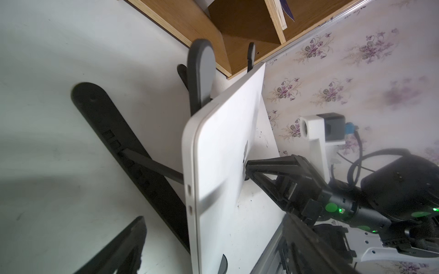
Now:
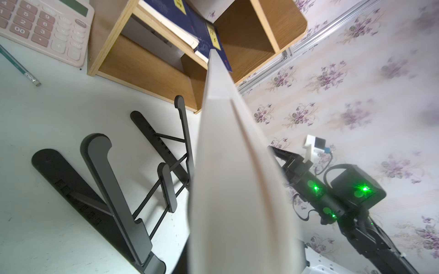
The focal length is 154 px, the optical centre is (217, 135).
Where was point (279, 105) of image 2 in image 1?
[308, 79]
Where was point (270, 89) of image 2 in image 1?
[299, 60]
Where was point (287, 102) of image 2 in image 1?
[318, 76]
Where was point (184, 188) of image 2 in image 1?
hidden
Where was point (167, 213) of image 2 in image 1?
hidden
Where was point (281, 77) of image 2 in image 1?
[315, 46]
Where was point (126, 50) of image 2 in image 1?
out of view
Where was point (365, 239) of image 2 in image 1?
moved
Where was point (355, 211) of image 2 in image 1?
moved
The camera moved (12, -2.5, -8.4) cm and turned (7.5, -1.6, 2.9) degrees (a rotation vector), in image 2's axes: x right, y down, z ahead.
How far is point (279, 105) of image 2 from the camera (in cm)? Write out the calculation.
In image 1: (308, 79)
Lens distortion: small
With the camera's turn undone = (308, 79) rotated by (-7.5, 1.6, -2.9) degrees = (308, 96)
Parallax in x = 308 - 279 = 29 px
Pixels from centre = 308 - 217 = 91 px
Depth = (focal length * move right - pixels from centre * move ahead) / parallax = (154 * 12 - 91 * (-8.4)) / 29 = (1848 - (-764.4)) / 29 = 2612.4 / 29 = 90.1 cm
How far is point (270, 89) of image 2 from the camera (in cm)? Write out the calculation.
In image 1: (299, 60)
Lens distortion: small, but non-square pixels can throw off triangulation
Estimated depth: about 92.6 cm
